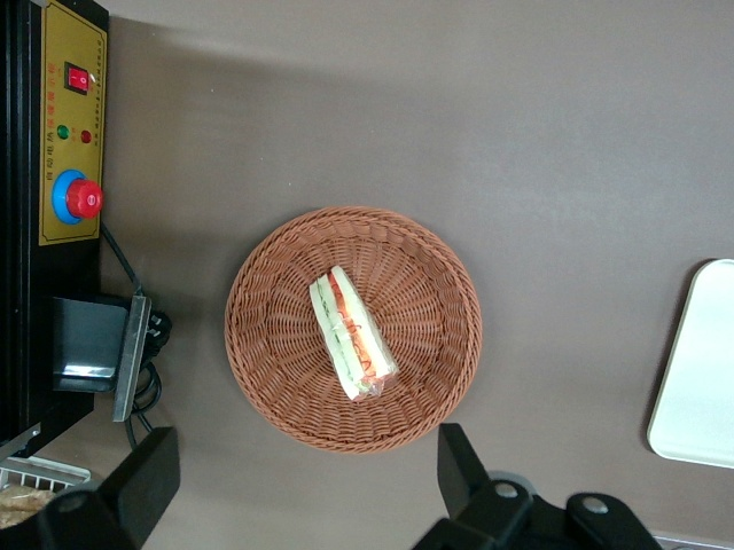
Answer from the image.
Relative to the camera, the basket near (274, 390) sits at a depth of 545 millimeters.
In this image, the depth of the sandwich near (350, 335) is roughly 460 millimeters.
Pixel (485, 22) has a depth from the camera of 494 millimeters.
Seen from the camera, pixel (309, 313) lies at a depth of 541 millimeters.
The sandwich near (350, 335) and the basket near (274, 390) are 150 millimeters apart.
